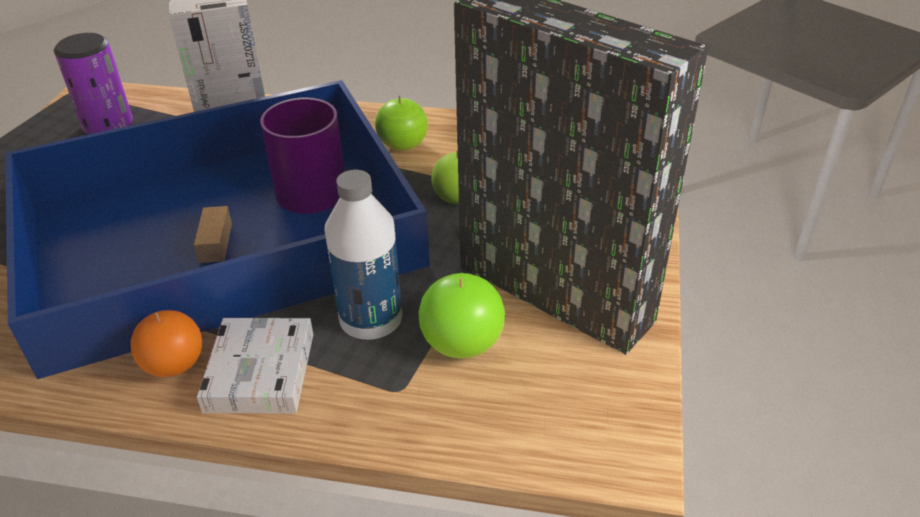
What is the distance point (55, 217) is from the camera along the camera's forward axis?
981 mm

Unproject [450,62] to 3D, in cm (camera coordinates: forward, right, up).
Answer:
(291.5, -3.4, 68.4)

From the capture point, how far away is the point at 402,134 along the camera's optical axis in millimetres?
1040

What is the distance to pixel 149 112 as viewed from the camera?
1.163 meters

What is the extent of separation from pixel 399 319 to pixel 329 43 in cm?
239.3

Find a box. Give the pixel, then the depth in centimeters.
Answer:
[572, 158], 71.3 centimeters

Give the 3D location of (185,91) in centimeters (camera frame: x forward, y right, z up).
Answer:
(120.5, -39.5, 24.0)

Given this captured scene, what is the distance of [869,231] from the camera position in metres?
2.175

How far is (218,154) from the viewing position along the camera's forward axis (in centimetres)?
105.6

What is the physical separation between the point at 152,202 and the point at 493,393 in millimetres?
496

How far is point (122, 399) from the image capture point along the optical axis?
775mm

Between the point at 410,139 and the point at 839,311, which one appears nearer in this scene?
the point at 410,139

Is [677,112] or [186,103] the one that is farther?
[186,103]

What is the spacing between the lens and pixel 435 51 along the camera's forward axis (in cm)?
297.8

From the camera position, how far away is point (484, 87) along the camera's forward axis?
0.737 m

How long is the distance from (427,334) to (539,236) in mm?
140

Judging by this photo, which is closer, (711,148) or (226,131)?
(226,131)

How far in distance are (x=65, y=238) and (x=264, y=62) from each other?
211.3cm
